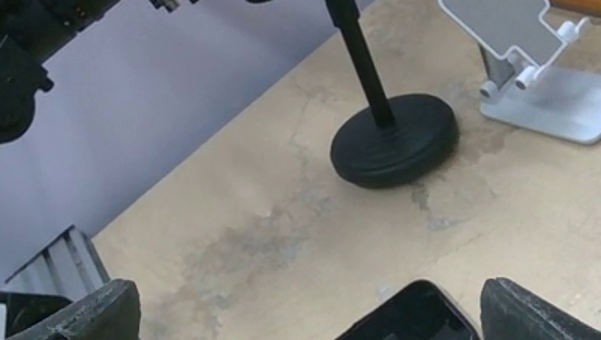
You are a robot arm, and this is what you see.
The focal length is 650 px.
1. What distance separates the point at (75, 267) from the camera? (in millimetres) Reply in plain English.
The point at (75, 267) has a depth from the camera of 692 mm.
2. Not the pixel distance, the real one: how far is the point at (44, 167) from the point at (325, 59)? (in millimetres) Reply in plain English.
The segment joining the point at (44, 167) and the point at (325, 59) has a length of 327 mm.
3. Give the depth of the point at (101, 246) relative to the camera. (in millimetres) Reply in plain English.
The z-distance from the camera to the point at (101, 246) is 704 mm.
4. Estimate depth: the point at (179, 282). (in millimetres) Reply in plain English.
The photo places the point at (179, 282) at a depth of 599 mm.
